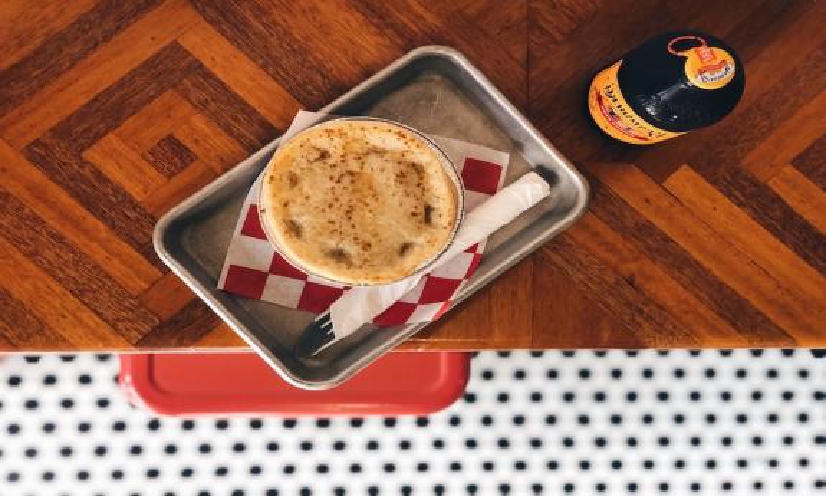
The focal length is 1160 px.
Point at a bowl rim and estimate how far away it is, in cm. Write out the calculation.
Position in the image: (421, 265)
Opposite edges: (259, 220), (463, 187)
Span in pixels = √((463 - 259)² + (220 - 187)²) = 207 px
True span ≈ 13.1 cm
Distance = focal length · true span / span in pixels = 1160 · 13.1 / 207 = 73.4 cm
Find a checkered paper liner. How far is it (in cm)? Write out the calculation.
Position in the image: (319, 294)
Opposite edges: (219, 285), (500, 187)
Span in pixels = √((500 - 219)² + (285 - 187)²) = 298 px
True span ≈ 20.0 cm
Distance = focal length · true span / span in pixels = 1160 · 20.0 / 298 = 77.9 cm
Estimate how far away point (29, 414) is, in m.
1.019
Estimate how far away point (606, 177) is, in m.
0.805
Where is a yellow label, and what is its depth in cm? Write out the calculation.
Position in the image: (619, 112)
Opposite edges: (592, 82), (650, 144)
Span in pixels = √((650 - 592)² + (144 - 82)²) = 85 px
True span ≈ 5.6 cm
Distance = focal length · true span / span in pixels = 1160 · 5.6 / 85 = 76.4 cm
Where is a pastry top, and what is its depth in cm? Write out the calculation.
Position in the image: (359, 201)
Opposite edges: (262, 194), (458, 207)
Span in pixels = √((458 - 262)² + (207 - 194)²) = 196 px
True span ≈ 12.4 cm
Distance = focal length · true span / span in pixels = 1160 · 12.4 / 196 = 73.4 cm
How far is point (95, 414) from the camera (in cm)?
102.6
